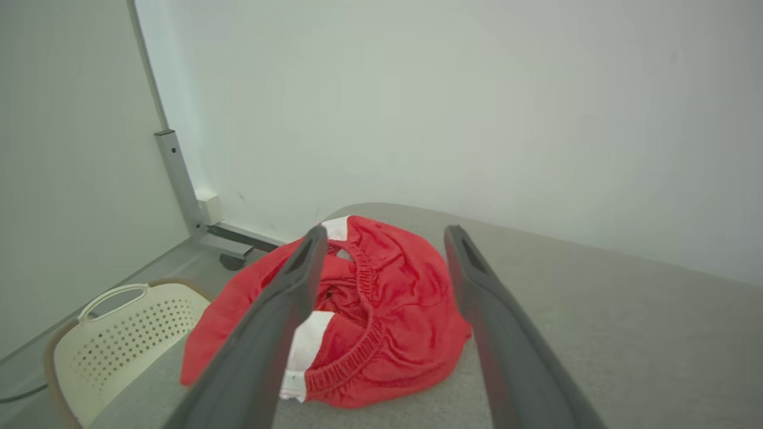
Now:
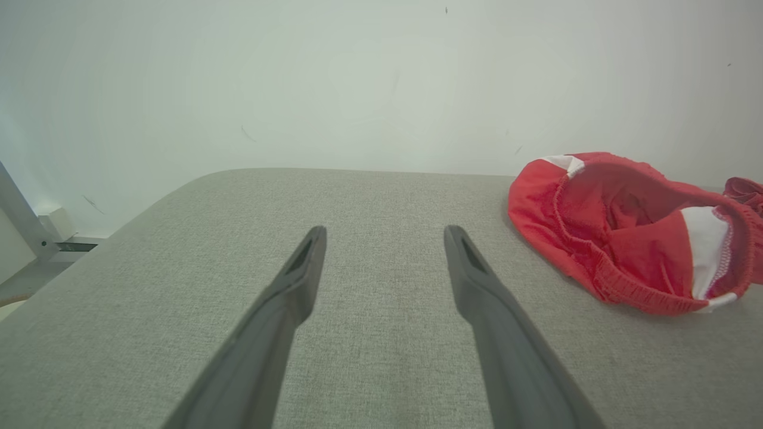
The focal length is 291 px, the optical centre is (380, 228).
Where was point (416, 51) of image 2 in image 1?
[625, 112]
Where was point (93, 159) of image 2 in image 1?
[253, 165]
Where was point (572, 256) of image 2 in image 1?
out of view
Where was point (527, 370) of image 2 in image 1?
on the gripper
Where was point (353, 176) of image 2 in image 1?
[530, 253]
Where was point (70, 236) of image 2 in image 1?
[217, 221]
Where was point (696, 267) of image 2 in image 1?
out of view
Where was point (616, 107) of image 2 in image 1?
out of view
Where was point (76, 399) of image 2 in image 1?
out of view
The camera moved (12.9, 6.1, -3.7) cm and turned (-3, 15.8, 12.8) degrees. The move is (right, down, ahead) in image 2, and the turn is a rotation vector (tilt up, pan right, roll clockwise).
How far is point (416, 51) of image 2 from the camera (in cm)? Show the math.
In image 1: (625, 112)
Lens distortion: too large to triangulate
Estimated depth ≈ 53.0 cm
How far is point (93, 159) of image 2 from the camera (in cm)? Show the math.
In image 1: (253, 165)
Lens distortion: too large to triangulate
Estimated depth ≈ 65.2 cm
